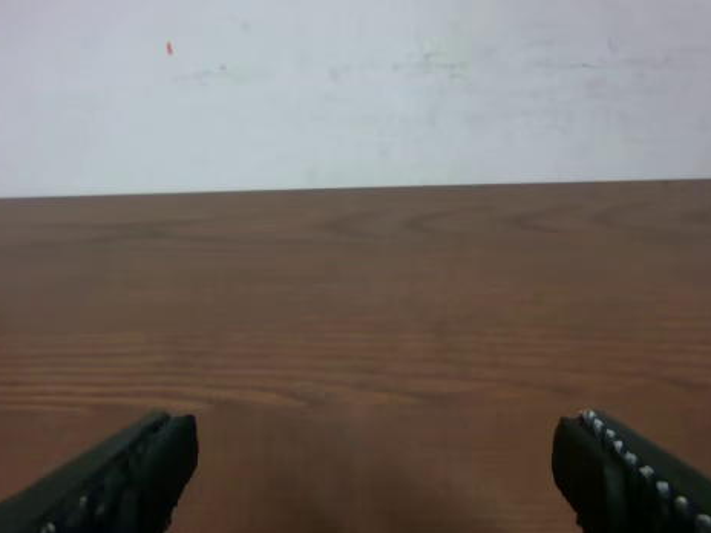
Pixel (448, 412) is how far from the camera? 31.3 cm
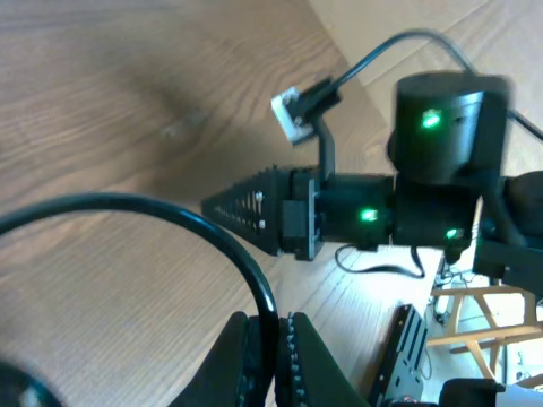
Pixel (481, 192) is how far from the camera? 23.2 cm
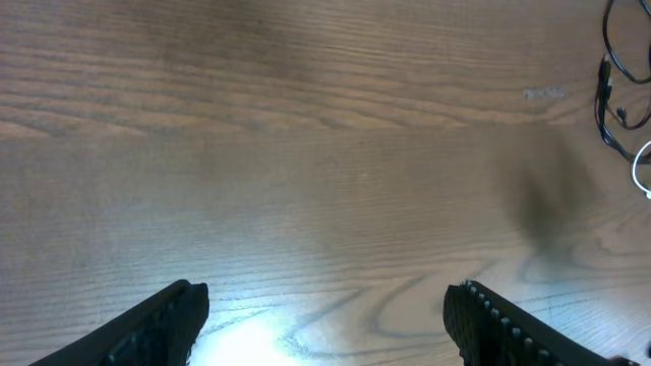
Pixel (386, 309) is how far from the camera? 38.4 cm
